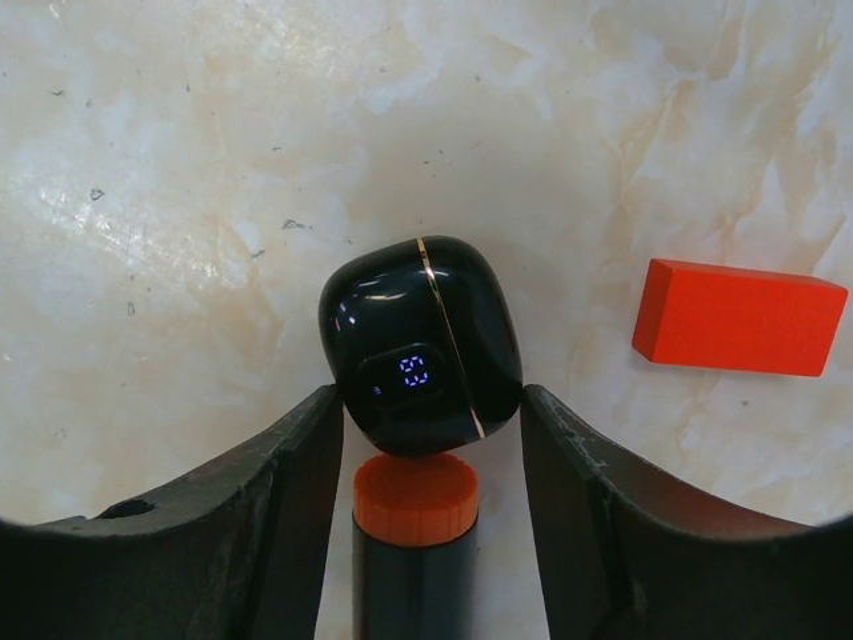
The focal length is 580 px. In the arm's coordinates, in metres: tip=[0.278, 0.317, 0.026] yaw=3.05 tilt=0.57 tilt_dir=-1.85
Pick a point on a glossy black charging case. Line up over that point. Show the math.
Glossy black charging case: at (416, 327)
Where the gripper would land: (431, 403)
Gap right in the picture ~ -0.005 m
Gap up in the picture ~ 0.025 m
Picture right, in the arm's axes = (cos(yaw), sin(yaw)) = (cos(3.05), sin(3.05)) = (-0.996, 0.091)
Picture up, in the arm's axes = (-sin(yaw), cos(yaw)) = (-0.091, -0.996)
Move = gap right * picture right + gap up * picture up = -0.005 * (-0.996, 0.091) + 0.025 * (-0.091, -0.996) = (0.003, -0.025) m
New position = tip + move = (0.278, 0.317) + (0.003, -0.025) = (0.281, 0.292) m
Distance to move = sqrt(0.003**2 + (-0.025)**2) = 0.025 m
Lined up already (within 0.02 m)? 0.025 >= 0.02, so no
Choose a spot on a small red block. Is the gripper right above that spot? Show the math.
Small red block: at (727, 319)
Where the gripper would land: (431, 403)
Gap right in the picture ~ 0.076 m
Gap up in the picture ~ 0.022 m
Picture right, in the arm's axes = (cos(yaw), sin(yaw)) = (cos(3.05), sin(3.05)) = (-0.996, 0.091)
Picture up, in the arm's axes = (-sin(yaw), cos(yaw)) = (-0.091, -0.996)
Move = gap right * picture right + gap up * picture up = 0.076 * (-0.996, 0.091) + 0.022 * (-0.091, -0.996) = (-0.078, -0.015) m
New position = tip + move = (0.278, 0.317) + (-0.078, -0.015) = (0.200, 0.302) m
Distance to move = sqrt((-0.078)**2 + (-0.015)**2) = 0.079 m
Lined up (within 0.02 m)? 0.079 >= 0.02, so no
